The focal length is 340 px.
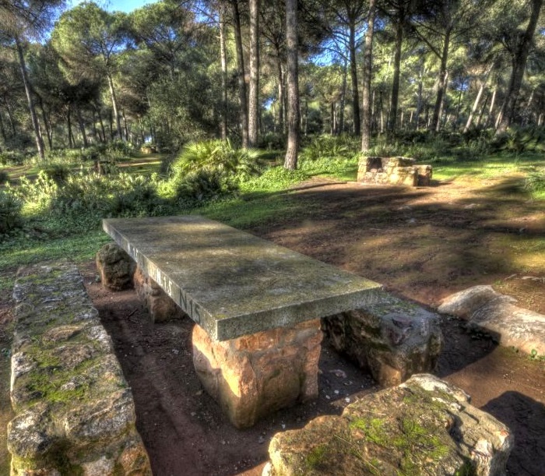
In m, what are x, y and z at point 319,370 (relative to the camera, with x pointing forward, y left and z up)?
(3.06, -0.42, -1.18)

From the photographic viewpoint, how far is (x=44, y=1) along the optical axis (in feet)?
51.3

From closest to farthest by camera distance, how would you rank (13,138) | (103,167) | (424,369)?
1. (424,369)
2. (103,167)
3. (13,138)

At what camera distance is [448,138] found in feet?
63.9

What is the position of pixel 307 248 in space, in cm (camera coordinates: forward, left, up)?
(607, -61, -18)

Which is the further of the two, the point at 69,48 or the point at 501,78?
the point at 501,78

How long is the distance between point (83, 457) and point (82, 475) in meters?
0.09

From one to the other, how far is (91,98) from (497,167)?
29.6m

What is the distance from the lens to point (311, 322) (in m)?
2.46

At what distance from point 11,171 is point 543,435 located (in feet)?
82.2

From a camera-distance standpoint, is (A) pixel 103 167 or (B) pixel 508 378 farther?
(A) pixel 103 167

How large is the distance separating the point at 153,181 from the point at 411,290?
962cm

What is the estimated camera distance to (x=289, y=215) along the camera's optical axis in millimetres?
8227

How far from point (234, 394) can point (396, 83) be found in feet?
64.7

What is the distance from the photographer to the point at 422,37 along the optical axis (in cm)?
2031

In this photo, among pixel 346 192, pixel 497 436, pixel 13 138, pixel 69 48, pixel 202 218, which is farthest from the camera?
pixel 13 138

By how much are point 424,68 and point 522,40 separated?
73.2ft

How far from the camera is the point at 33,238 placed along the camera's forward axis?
25.6ft

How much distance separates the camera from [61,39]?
83.6 ft

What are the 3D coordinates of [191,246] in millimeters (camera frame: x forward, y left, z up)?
(3281, 778, -82)

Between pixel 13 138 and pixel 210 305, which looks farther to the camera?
pixel 13 138

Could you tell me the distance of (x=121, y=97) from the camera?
106 ft

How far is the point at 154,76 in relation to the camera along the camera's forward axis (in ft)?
90.9
